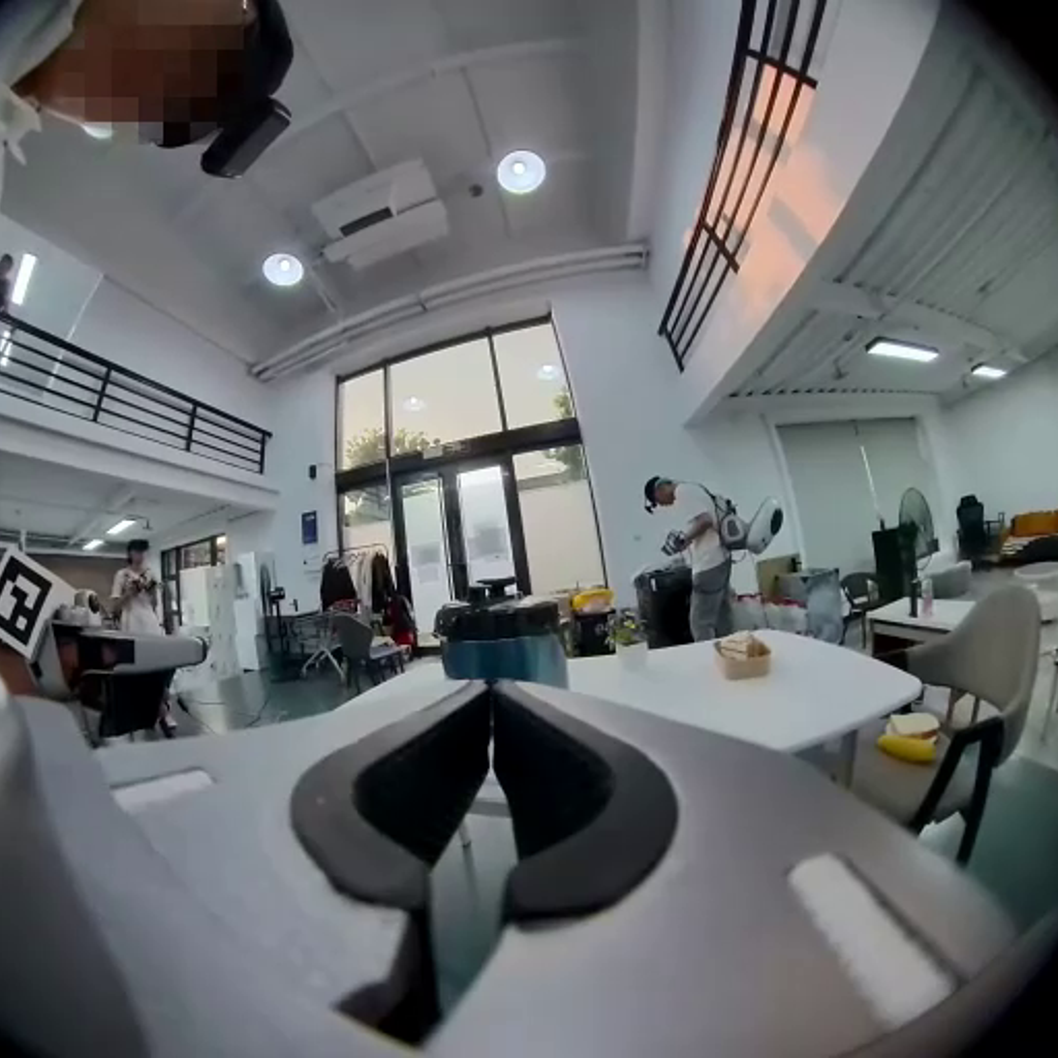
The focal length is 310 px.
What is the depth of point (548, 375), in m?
3.80
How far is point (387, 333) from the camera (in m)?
3.99
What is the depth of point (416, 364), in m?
4.29
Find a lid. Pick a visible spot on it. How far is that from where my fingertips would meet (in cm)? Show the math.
Where the fingertips would meet: at (468, 676), depth ≈ 10.7 cm
Lid: at (501, 618), depth ≈ 51.6 cm
Forward = object depth − fingertip depth = 51.6 − 10.7 = 40.9 cm
Right of the fingertips ≈ 2.9 cm
Down from the fingertips ≈ 9.8 cm
Distance = √(forward² + right² + down²) = √(40.9² + 2.9² + 9.8²) = 42.2 cm
